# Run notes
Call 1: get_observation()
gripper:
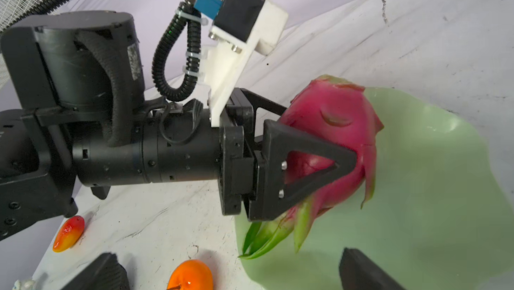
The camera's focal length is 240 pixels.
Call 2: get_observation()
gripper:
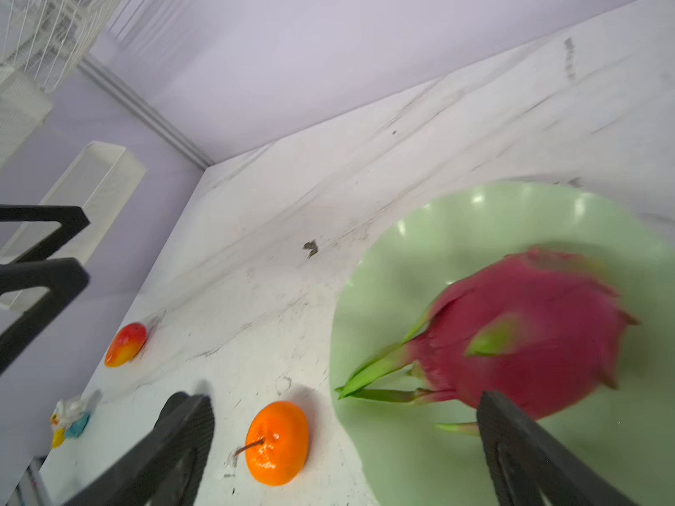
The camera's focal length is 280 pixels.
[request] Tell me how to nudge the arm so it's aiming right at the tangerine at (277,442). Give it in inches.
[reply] Jog 2.2 inches to the left and 6.8 inches down.
